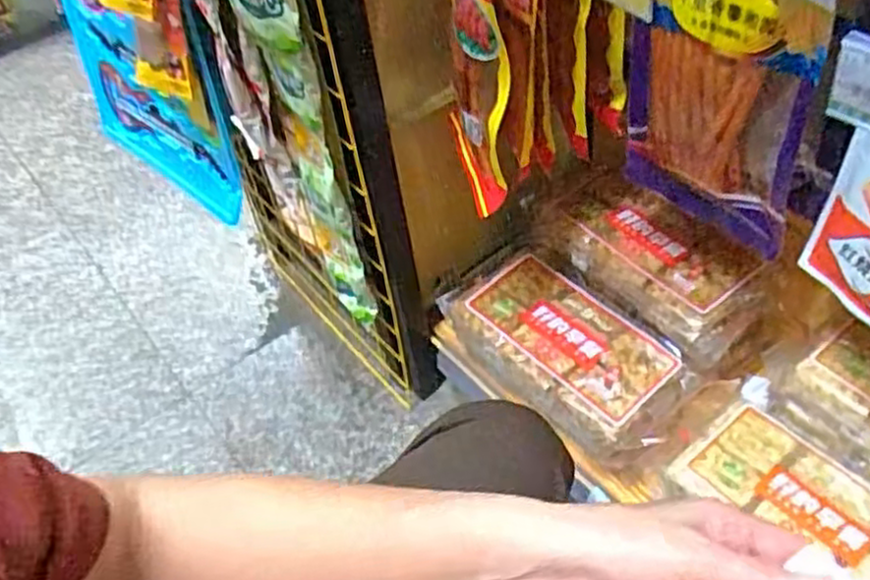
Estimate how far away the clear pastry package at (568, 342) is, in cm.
86.3
